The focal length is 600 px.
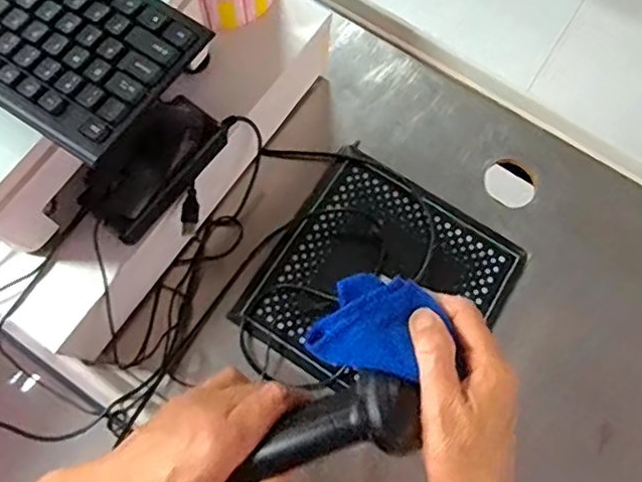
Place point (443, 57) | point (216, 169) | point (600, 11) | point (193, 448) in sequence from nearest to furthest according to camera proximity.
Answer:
1. point (193, 448)
2. point (216, 169)
3. point (443, 57)
4. point (600, 11)

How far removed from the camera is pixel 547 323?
26.10 inches

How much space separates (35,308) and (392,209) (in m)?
0.387

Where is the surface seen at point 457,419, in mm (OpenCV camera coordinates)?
(75, 97, 345)

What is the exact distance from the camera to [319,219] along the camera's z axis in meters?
0.665

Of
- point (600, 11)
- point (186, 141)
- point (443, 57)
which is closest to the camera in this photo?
point (186, 141)

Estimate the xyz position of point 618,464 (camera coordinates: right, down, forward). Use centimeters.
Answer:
(29.3, 21.7, 62.0)

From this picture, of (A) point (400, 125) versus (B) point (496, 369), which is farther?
(A) point (400, 125)

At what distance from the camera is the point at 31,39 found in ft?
1.364

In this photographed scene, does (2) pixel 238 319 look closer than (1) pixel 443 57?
Yes

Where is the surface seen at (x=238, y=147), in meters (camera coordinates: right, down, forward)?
(-0.082, -0.095, 0.598)

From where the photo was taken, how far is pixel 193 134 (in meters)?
0.515

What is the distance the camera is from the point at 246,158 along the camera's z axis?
0.637 m

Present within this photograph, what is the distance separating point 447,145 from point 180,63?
372mm

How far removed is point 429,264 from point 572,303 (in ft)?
0.533

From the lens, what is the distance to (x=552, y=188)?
693 mm

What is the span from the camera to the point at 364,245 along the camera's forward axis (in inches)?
25.10

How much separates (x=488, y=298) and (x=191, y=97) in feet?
1.221

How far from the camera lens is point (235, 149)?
1.950ft

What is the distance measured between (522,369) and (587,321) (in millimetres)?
86

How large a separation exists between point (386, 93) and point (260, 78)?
188 millimetres

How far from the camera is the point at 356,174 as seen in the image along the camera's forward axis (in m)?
0.681

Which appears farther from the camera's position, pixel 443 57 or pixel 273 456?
pixel 443 57
